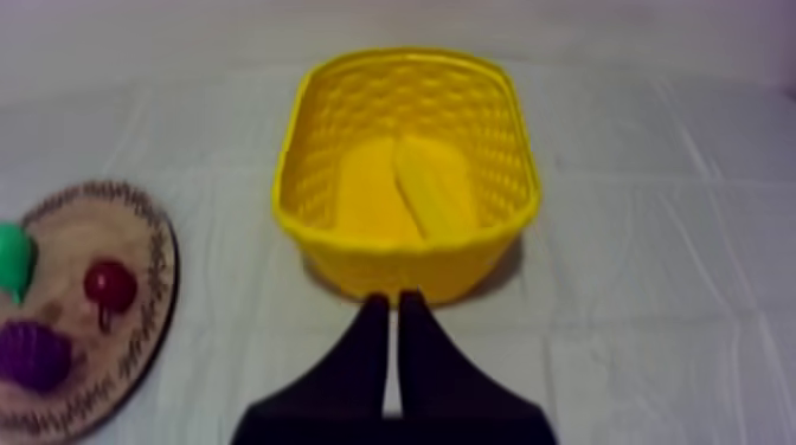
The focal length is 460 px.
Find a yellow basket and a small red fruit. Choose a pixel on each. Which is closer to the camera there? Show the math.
Yellow basket: pixel (403, 259), depth ≈ 28.0 cm
Small red fruit: pixel (109, 285), depth ≈ 32.9 cm
Depths: 28.0 < 32.9
Closer to the camera: yellow basket
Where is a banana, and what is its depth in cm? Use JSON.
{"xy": [432, 189], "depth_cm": 43.2}
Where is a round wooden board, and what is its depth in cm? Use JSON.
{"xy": [65, 237], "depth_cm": 40.0}
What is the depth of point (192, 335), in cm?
34.3
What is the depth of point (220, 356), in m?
0.333
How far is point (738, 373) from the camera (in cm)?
31.4
